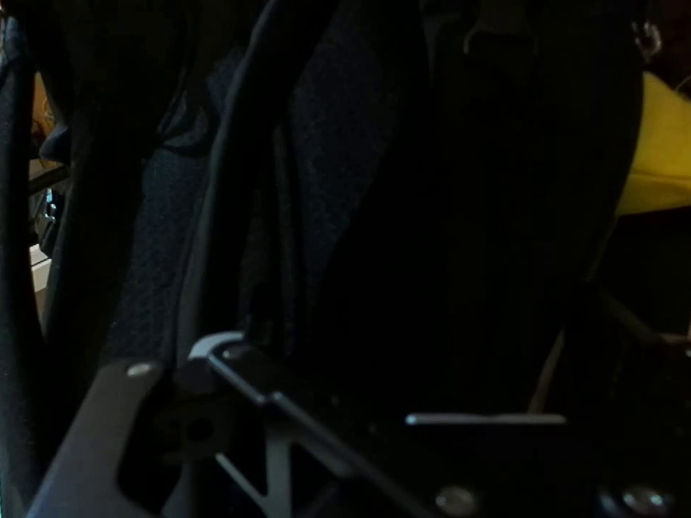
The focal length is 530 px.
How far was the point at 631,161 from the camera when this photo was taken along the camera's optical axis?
165 millimetres

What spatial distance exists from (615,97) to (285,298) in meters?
0.119

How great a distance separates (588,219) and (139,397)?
13.4cm

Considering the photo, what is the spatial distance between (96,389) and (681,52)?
0.279 m

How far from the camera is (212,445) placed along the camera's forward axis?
115 millimetres

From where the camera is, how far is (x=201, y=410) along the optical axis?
11.1 centimetres

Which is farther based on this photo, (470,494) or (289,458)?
(289,458)

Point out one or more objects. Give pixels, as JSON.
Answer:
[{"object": "shoulder strap", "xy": [232, 165]}]

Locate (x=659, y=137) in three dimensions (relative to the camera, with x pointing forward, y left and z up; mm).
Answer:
(172, -100, 39)

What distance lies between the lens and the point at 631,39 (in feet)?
0.560

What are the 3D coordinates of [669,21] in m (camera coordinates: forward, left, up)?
(0.248, -0.148, 0.109)

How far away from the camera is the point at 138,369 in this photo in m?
0.104

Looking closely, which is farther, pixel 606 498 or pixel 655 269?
pixel 655 269

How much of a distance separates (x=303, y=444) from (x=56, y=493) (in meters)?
0.037

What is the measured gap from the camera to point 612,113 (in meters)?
0.165

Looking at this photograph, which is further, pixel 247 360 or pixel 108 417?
pixel 247 360

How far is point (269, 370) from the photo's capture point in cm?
10.7

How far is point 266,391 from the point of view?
0.314 ft
